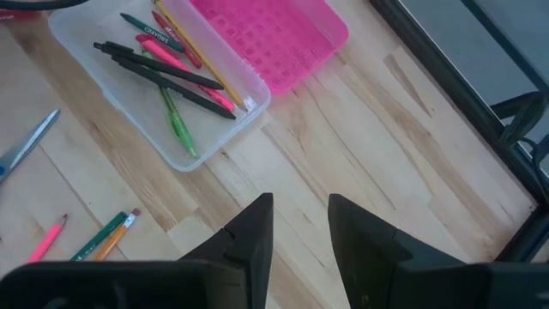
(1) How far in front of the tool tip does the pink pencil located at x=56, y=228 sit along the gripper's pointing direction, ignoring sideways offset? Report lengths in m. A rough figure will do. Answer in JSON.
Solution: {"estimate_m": 0.14}
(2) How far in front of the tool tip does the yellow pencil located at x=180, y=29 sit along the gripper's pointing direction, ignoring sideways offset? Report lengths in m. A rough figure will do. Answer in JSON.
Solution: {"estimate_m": 0.26}
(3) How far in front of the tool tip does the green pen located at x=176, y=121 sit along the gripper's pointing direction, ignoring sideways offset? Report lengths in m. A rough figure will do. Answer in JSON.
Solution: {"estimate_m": 0.21}
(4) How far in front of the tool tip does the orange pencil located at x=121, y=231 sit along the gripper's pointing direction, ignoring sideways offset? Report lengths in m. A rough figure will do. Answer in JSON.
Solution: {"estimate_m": 0.14}
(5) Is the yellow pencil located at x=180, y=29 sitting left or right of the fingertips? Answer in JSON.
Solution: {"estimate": "left"}
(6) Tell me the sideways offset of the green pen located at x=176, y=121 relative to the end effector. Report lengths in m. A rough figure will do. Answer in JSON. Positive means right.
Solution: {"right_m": -0.12}
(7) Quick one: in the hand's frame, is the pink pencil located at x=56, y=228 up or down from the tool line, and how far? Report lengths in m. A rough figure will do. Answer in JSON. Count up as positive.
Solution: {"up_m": -0.11}
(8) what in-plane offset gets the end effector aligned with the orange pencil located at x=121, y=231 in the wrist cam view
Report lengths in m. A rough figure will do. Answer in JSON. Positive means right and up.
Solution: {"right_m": -0.17, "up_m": -0.12}
